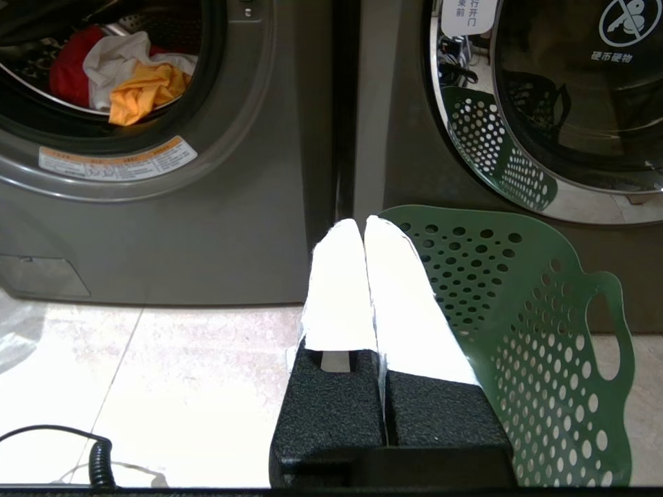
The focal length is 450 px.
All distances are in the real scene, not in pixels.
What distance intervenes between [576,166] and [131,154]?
0.606 metres

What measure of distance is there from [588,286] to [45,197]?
2.474 feet

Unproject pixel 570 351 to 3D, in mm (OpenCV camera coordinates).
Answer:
(289, 123, 540)

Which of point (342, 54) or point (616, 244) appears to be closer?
point (342, 54)

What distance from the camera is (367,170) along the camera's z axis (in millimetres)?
622

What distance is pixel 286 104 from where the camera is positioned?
1.834 feet

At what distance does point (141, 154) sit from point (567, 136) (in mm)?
570

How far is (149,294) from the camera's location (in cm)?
83.5

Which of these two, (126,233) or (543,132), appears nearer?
(543,132)

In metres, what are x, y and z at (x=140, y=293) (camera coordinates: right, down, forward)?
(-0.356, 0.084, 0.832)

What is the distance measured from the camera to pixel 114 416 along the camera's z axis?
73.0 cm

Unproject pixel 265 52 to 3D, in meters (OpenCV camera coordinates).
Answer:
(-0.078, -0.233, 0.529)

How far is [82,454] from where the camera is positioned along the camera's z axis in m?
0.689

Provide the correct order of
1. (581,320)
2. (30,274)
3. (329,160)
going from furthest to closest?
(30,274), (329,160), (581,320)

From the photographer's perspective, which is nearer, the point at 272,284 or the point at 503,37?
the point at 503,37

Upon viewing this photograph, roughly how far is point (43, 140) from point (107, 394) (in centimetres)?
42.3

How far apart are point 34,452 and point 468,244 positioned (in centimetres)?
74.3

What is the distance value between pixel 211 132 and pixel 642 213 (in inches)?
23.14

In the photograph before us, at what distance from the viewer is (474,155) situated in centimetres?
55.4

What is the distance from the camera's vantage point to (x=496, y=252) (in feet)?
2.152

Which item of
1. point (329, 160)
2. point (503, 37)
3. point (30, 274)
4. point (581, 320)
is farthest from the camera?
point (30, 274)

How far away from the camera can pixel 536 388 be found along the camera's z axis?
23.99 inches

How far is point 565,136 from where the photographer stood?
1.751 feet
